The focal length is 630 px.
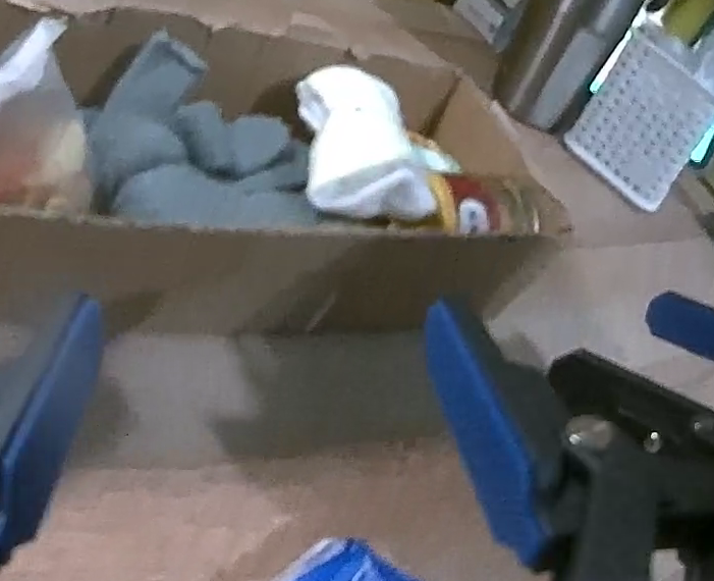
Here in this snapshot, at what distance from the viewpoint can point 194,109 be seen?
0.750ft

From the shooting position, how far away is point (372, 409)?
9.83 inches

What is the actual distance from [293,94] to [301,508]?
7.48 inches

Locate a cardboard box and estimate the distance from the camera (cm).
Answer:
[223, 272], 19.8 cm

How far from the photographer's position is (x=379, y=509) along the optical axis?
0.729ft

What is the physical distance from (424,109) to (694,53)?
251 millimetres

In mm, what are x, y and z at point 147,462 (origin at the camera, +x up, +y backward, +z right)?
(-59, -193, -66)

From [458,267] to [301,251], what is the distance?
0.248 ft

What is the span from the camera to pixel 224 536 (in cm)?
19.0

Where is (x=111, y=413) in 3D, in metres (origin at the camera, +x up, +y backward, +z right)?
(-0.044, -0.197, -0.080)

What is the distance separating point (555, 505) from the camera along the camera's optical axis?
0.08m

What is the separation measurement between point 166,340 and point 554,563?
7.04 inches

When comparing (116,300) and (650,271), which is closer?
(116,300)

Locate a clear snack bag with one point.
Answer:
(9, 119)

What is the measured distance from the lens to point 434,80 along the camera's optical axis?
0.33m

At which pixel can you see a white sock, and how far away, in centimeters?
(355,145), 23.4 centimeters

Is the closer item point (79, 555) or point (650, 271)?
point (79, 555)

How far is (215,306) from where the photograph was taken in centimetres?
21.6

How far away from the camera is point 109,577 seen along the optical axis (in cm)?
16.4

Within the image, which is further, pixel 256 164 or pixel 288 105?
pixel 288 105
